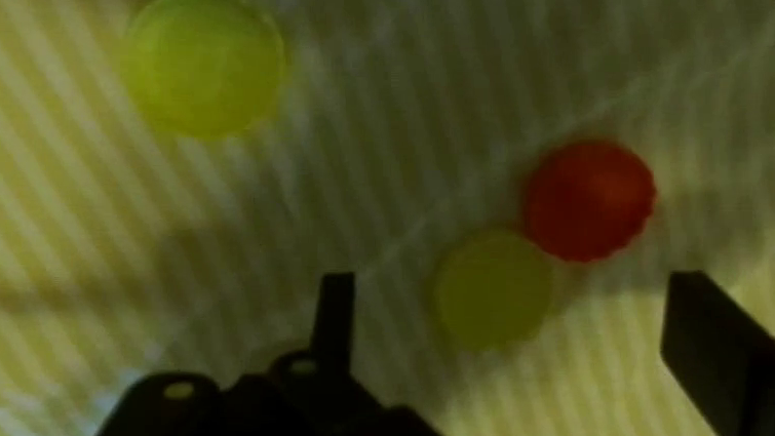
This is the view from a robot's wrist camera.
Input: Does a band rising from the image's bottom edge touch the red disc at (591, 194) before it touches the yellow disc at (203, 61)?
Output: yes
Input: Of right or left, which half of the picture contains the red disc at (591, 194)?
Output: right
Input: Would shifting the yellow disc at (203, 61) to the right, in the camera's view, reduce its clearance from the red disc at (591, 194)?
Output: yes
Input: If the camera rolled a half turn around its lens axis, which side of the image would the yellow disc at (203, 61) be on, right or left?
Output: right
